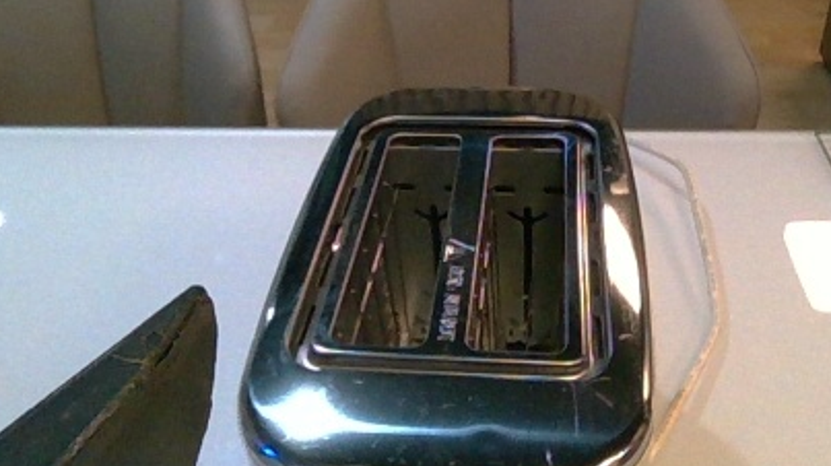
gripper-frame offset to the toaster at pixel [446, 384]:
22 mm left, 153 mm down, 133 mm forward.
